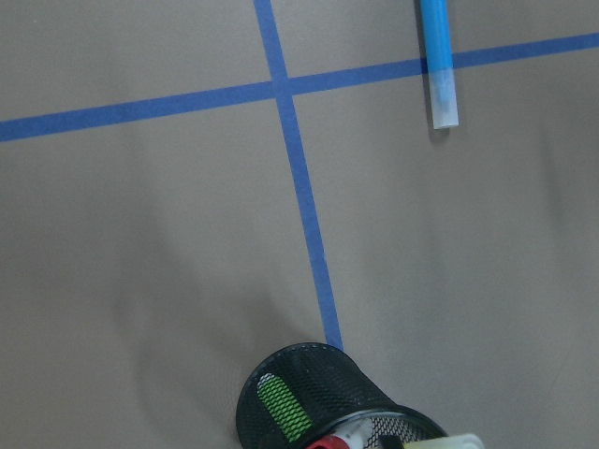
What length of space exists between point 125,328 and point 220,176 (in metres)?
0.097

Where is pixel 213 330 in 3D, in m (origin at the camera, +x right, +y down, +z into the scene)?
(-0.049, 0.059, 0.247)

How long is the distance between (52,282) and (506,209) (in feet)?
0.923

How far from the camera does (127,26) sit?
22.9cm

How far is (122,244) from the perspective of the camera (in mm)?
232

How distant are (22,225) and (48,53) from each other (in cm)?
8.8

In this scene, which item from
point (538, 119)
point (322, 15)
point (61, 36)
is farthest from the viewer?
point (538, 119)

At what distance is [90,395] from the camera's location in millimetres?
231

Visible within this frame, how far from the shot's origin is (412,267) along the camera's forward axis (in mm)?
279

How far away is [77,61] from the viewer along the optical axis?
8.79 inches

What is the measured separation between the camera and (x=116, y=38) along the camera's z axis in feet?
0.747

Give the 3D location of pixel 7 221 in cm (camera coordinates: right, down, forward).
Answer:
(-14.7, -0.3, 21.7)

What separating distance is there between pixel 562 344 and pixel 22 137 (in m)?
0.367

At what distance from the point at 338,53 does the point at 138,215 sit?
0.490 ft

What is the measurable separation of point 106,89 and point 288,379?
0.183 meters

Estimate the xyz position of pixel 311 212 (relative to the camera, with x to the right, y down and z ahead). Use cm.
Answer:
(0.7, -0.8, 25.9)

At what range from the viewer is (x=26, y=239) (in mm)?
220

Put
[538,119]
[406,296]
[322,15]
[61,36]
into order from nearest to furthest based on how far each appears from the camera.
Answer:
[61,36], [322,15], [406,296], [538,119]

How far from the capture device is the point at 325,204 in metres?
0.261

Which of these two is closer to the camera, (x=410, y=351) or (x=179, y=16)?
(x=179, y=16)

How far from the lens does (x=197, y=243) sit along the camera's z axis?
24.3 centimetres

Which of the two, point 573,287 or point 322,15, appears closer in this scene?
point 322,15
